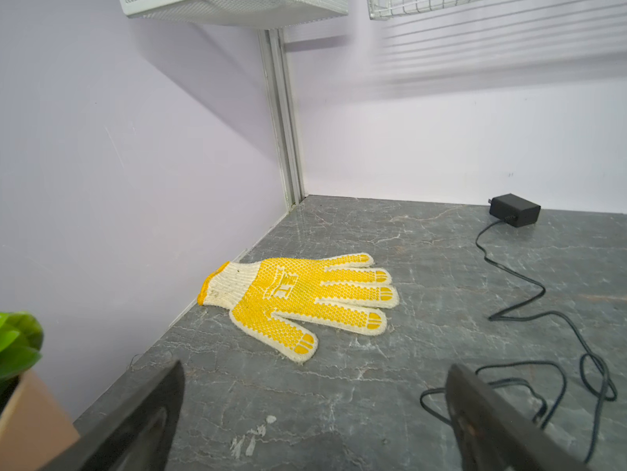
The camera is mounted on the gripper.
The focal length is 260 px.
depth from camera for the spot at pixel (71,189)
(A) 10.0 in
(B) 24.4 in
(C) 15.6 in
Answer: (A) 10.0 in
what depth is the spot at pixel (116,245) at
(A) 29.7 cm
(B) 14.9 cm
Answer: (A) 29.7 cm
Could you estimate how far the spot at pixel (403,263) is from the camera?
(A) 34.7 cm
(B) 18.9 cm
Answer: (A) 34.7 cm
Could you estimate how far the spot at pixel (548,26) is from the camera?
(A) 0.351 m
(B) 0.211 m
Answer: (A) 0.351 m
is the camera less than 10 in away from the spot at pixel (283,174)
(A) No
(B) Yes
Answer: (A) No
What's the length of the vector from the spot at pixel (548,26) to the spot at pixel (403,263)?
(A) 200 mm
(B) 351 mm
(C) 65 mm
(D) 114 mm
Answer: (B) 351 mm
